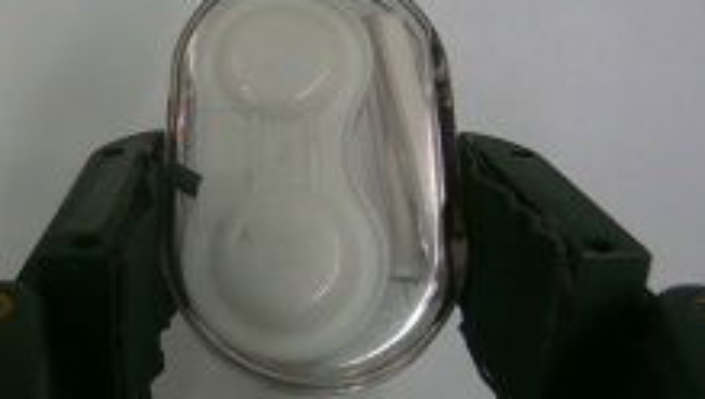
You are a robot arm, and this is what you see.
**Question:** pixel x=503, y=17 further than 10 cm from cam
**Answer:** yep

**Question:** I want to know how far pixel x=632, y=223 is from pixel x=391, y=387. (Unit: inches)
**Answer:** The vector from pixel x=632, y=223 to pixel x=391, y=387 has a length of 2.8 in.

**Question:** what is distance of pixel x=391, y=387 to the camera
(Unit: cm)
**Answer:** The distance from the camera to pixel x=391, y=387 is 16.7 cm.

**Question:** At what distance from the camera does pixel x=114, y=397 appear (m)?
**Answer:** The estimated depth of pixel x=114, y=397 from the camera is 0.073 m.

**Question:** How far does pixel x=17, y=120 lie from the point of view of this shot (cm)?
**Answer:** Measured from the camera, pixel x=17, y=120 is 17.9 cm away.

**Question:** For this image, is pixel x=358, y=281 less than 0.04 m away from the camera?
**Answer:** nope

